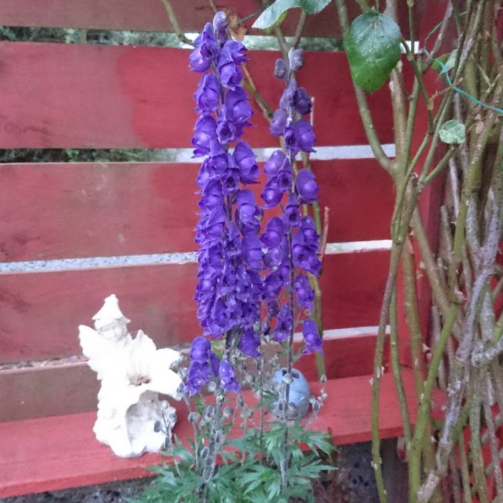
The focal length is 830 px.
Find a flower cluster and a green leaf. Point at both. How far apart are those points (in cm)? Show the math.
Flower cluster: pixel (223, 208), depth ~ 76.5 cm
Green leaf: pixel (372, 49), depth ~ 70.2 cm
Gap across the image ~ 18.3 cm
Depth gap = 76.5 - 70.2 = 6.3 cm
Distance = sqrt(gap across the image**2 + depth gap**2) = sqrt(18.3**2 + 6.3**2) = 19.4 cm
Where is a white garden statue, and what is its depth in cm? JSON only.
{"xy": [129, 382], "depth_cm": 100.8}
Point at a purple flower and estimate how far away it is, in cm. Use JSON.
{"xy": [204, 50], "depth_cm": 73.8}
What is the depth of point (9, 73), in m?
1.00
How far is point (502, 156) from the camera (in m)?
0.89
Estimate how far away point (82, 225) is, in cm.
107.1
